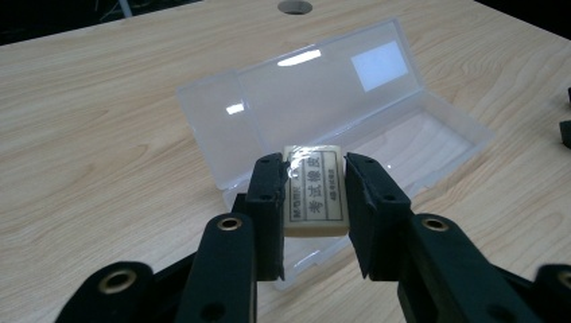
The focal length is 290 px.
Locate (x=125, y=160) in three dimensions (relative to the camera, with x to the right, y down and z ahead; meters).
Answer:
(-0.130, -0.001, 0.237)

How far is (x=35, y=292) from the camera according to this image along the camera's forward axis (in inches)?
6.79

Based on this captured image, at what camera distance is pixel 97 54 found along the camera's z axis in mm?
333

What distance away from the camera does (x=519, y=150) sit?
0.834ft

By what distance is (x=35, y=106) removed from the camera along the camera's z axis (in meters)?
0.275

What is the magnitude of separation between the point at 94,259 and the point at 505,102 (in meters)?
0.383

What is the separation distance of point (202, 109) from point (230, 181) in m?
0.051

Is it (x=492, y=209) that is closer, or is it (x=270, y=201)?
(x=270, y=201)

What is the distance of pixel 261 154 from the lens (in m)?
0.209

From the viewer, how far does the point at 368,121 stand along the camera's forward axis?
0.827ft

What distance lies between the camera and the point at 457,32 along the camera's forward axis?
0.382 meters

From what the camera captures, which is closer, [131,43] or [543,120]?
[543,120]

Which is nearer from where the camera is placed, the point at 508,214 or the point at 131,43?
the point at 508,214

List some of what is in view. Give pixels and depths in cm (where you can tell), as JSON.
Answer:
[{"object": "cream eraser", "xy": [317, 193], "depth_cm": 10.2}, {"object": "open clear plastic case", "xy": [377, 101]}]

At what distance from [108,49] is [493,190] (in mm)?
418

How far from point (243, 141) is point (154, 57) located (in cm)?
20.5

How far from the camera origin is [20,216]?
0.204 meters

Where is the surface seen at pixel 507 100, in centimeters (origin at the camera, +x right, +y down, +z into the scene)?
(22.7, -6.3, 29.7)
